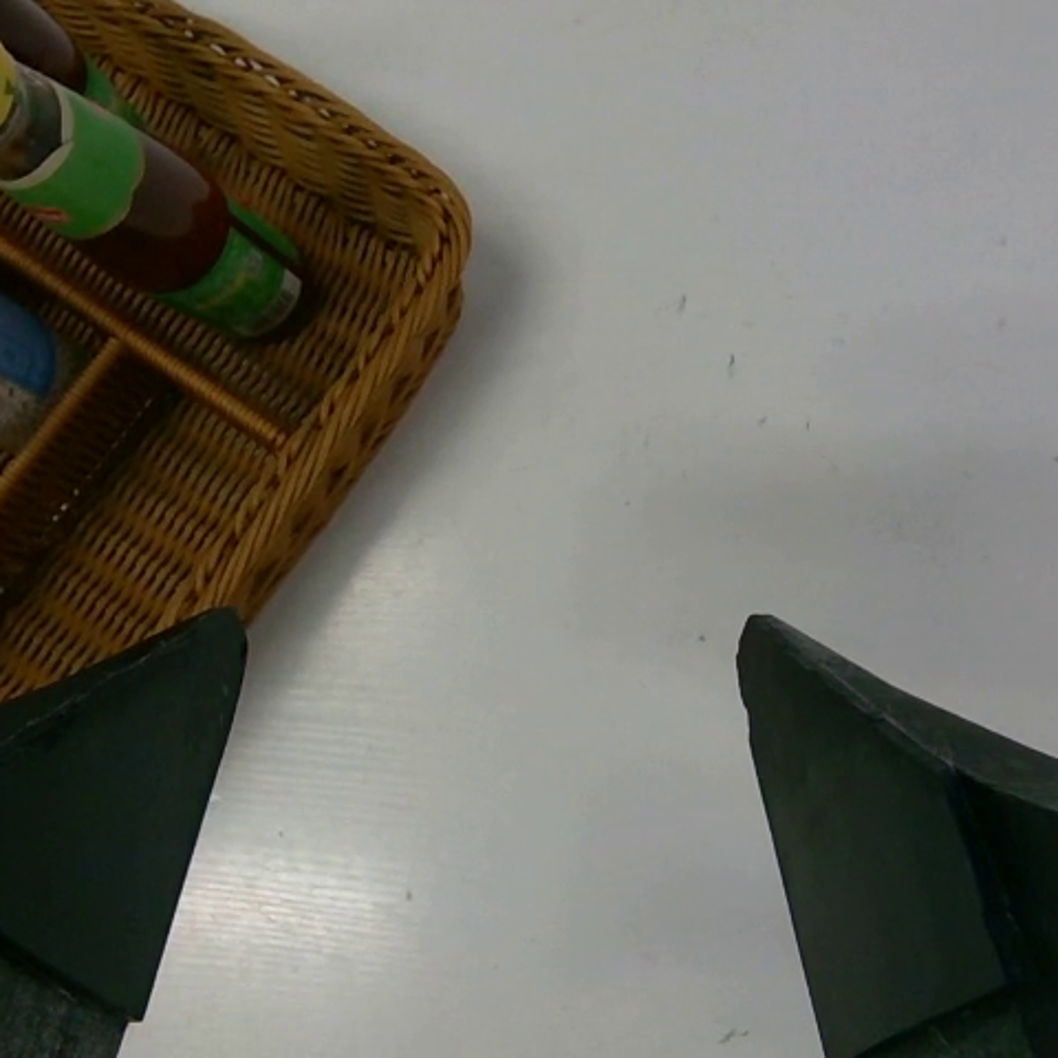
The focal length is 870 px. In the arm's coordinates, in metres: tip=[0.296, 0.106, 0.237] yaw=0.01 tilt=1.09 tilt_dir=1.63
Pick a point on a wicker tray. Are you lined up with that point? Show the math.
Wicker tray: at (188, 468)
Going straight down, the gripper lands at: (563, 681)
Gap right in the picture ≈ -0.169 m
Gap up in the picture ≈ 0.094 m
Picture right, in the arm's axes = (cos(yaw), sin(yaw)) = (cos(0.01), sin(0.01)) = (1.000, 0.010)
Picture up, in the arm's axes = (-sin(yaw), cos(yaw)) = (-0.010, 1.000)
Move = gap right · picture right + gap up · picture up = -0.169 · (1.000, 0.010) + 0.094 · (-0.010, 1.000) = (-0.170, 0.092) m
Target = tip + move = (0.296, 0.106) + (-0.170, 0.092) = (0.126, 0.198) m
Distance to move = √((-0.170)² + 0.092²) = 0.193 m
Lined up (within 0.02 m)? 0.193 ≥ 0.02, so no
